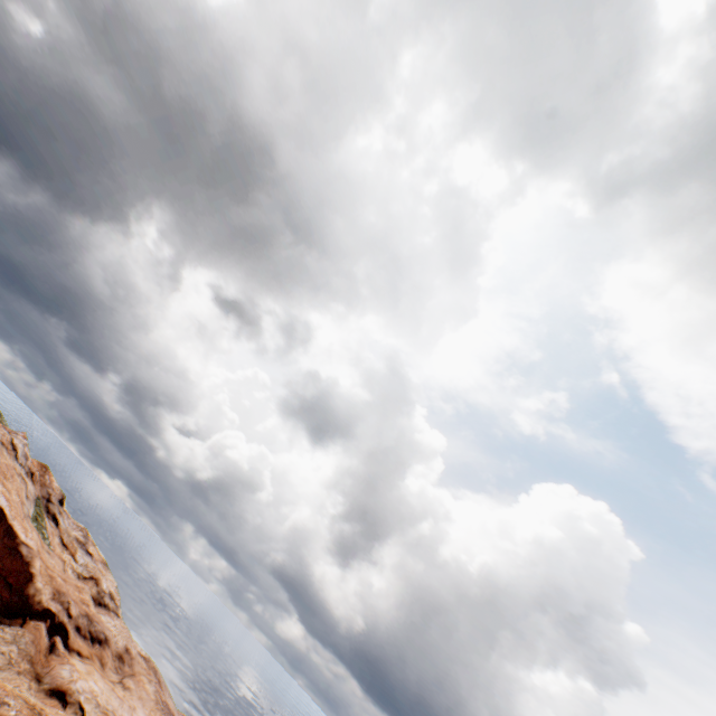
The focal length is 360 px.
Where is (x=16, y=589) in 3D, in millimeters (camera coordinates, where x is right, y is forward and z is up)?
(-28253, 29594, -19097)

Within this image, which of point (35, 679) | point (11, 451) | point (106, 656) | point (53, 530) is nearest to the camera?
point (35, 679)

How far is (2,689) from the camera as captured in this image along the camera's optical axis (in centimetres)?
2339

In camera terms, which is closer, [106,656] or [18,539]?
[18,539]

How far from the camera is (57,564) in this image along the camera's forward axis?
39375 mm

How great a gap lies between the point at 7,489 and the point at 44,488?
13.8m

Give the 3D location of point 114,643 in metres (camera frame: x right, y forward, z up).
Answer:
(-24.94, 36.69, -29.29)

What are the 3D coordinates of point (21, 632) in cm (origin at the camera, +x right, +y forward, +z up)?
(-2692, 2867, -2200)

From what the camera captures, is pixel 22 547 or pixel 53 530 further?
pixel 53 530

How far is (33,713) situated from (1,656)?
5351 mm

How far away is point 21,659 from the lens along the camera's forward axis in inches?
1083

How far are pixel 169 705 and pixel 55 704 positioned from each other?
55.4ft

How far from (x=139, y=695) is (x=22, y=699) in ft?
52.4

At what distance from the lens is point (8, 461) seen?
37.8m

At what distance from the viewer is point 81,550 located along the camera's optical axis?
46.1 metres

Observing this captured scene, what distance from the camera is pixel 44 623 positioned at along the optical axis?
3038cm

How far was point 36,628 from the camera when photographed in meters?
29.7

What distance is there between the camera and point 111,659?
3559cm

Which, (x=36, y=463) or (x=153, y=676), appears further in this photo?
(x=36, y=463)

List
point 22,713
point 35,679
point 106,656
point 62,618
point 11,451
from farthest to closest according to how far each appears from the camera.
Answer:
point 11,451 > point 106,656 > point 62,618 > point 35,679 > point 22,713

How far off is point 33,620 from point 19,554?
5602mm

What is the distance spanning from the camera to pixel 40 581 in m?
31.3

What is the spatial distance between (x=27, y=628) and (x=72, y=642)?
470 cm
